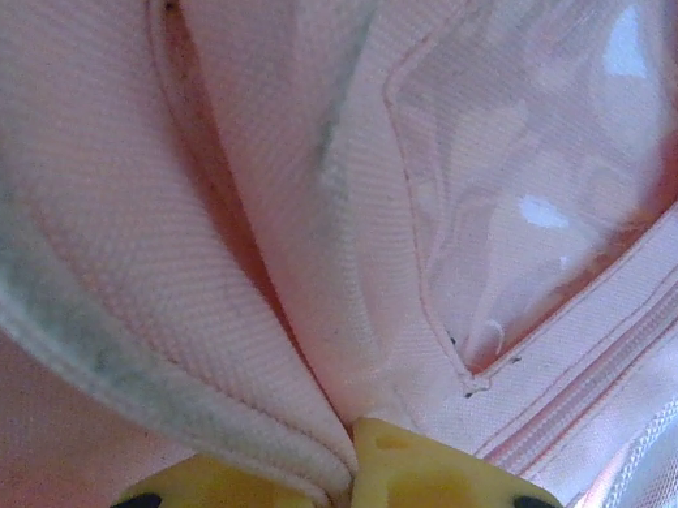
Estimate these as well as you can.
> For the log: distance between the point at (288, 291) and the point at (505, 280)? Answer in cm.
Approximately 6.2 cm.
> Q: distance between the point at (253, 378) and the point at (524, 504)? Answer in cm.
Approximately 3.8 cm.
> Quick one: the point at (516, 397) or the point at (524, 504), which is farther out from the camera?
The point at (516, 397).
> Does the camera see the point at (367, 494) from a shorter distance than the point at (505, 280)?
Yes.
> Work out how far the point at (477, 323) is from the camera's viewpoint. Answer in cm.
Approximately 12.1 cm.
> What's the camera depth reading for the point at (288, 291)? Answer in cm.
Approximately 8.3 cm.
